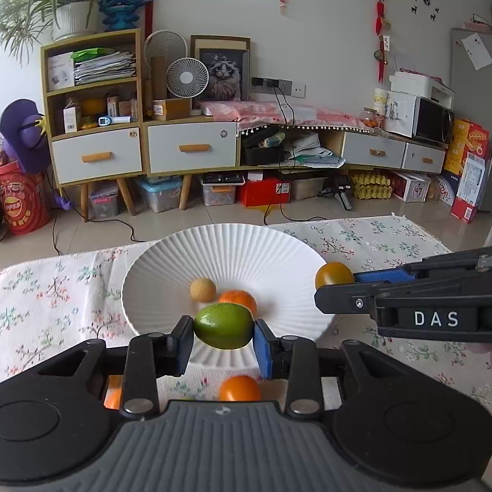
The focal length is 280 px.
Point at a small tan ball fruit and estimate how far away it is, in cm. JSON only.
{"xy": [202, 289], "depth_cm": 28.3}
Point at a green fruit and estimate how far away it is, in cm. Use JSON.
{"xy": [224, 325], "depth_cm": 14.4}
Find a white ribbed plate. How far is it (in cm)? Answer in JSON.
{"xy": [268, 245], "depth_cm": 33.5}
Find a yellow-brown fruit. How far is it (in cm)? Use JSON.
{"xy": [333, 276], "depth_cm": 17.2}
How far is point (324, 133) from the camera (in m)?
1.25
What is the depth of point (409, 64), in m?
1.21
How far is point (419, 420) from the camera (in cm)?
4.4
